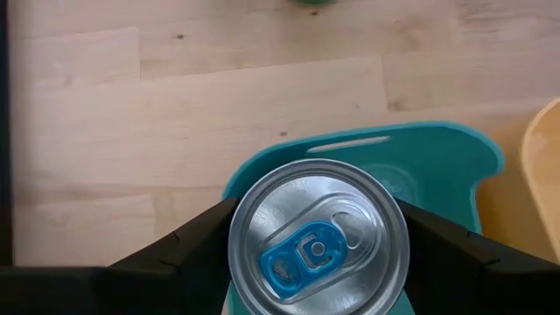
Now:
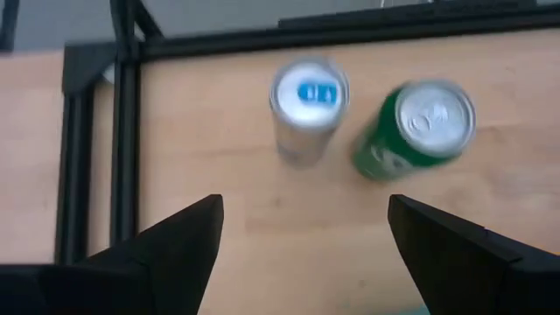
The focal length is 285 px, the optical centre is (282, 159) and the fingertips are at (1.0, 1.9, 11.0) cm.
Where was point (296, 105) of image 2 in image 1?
out of view
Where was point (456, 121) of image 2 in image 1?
out of view
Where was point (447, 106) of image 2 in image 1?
out of view
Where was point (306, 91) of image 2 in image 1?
out of view
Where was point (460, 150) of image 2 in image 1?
out of view
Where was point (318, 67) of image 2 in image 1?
out of view
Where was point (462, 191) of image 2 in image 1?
[419, 17]
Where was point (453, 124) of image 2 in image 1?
out of view
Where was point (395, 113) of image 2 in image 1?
out of view
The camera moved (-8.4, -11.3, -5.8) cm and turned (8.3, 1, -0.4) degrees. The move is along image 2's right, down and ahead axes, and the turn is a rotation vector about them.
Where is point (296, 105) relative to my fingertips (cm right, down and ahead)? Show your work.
Match in image 1: out of view, so can't triangulate
Depth ≈ 18.3 cm
Right of the camera = (x - centre x) * depth / focal length = (296 - 282) * 18.3 / 285 = 0.9 cm
Down from the camera = (y - centre y) * depth / focal length = (105 - 159) * 18.3 / 285 = -3.5 cm
Offset = (right, down, depth) - fingertips = (0.9, -3.5, 18.3) - (1.0, 1.9, 11.0) = (-0.1, -5.4, 7.3) cm
If I closed now, would that point be between the fingertips? no
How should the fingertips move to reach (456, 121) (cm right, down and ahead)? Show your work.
Match in image 1: out of view, so can't triangulate
Depth ≈ 18.7 cm
Right of the camera ≈ 11.6 cm
Down from the camera ≈ -2.6 cm
Offset = (right, down, depth) - fingertips = (11.6, -2.6, 18.7) - (1.0, 1.9, 11.0) = (10.6, -4.5, 7.7) cm
If I closed now, would that point be between the fingertips? no
